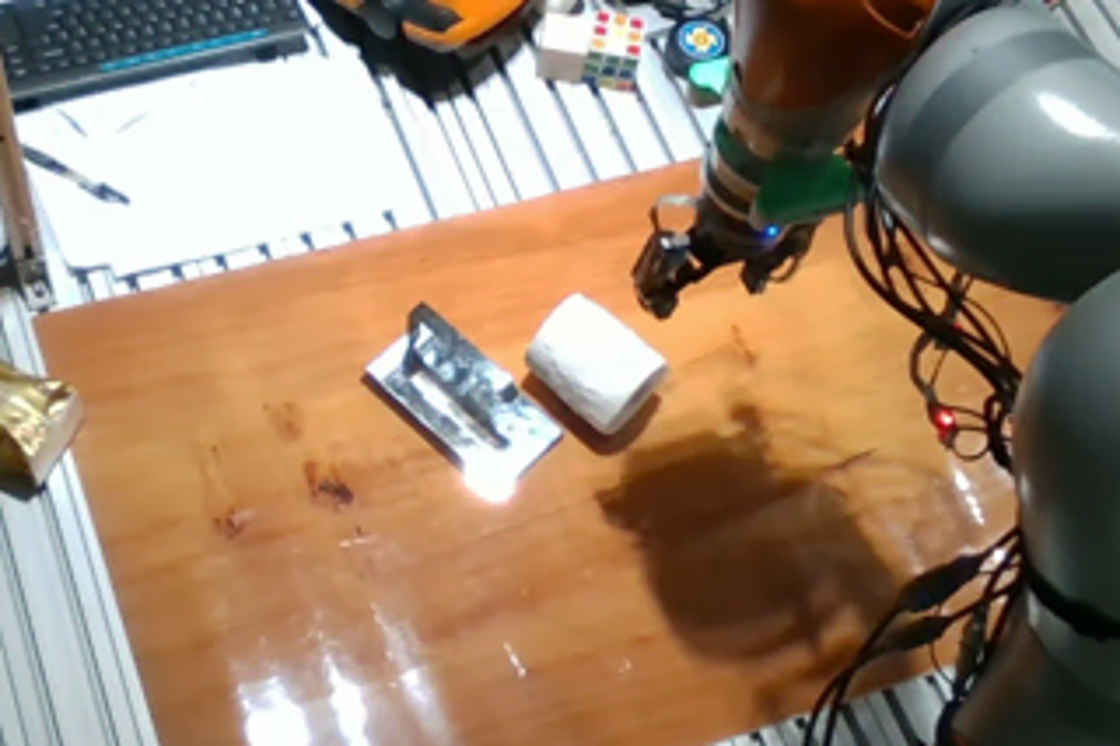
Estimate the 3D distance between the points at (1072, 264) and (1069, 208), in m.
0.033
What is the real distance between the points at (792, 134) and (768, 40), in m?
0.089
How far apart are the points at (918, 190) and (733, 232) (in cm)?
33.6
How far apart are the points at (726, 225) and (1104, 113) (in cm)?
40.9
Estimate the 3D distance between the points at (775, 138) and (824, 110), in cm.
4.9
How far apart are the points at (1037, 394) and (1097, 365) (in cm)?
3.4
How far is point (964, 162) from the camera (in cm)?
84.5
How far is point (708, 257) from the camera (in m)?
1.261
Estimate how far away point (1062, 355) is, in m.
0.736
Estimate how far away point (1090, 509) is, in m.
0.739
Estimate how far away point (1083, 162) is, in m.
0.815
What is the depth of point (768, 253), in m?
1.281
